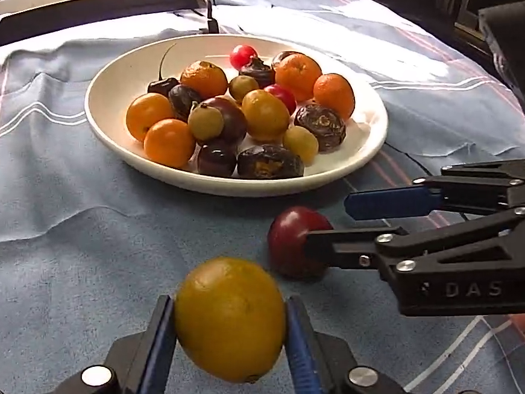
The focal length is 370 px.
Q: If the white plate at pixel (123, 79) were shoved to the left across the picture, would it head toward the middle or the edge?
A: The edge
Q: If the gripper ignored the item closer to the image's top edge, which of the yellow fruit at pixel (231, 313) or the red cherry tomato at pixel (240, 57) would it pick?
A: The yellow fruit
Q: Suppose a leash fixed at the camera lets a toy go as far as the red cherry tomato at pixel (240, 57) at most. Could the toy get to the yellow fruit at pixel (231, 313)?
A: Yes
